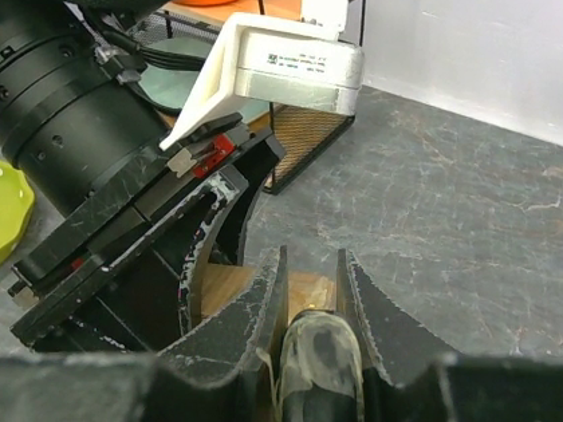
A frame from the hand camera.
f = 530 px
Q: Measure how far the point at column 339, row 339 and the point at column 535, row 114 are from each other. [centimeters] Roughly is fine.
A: 61 cm.
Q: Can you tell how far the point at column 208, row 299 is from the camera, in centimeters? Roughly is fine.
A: 22 cm.
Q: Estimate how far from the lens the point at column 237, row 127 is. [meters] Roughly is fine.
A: 0.21 m.
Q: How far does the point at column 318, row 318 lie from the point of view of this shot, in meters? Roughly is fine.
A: 0.10 m.
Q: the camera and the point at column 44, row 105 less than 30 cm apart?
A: Yes.
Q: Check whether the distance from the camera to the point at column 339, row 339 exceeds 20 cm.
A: No.
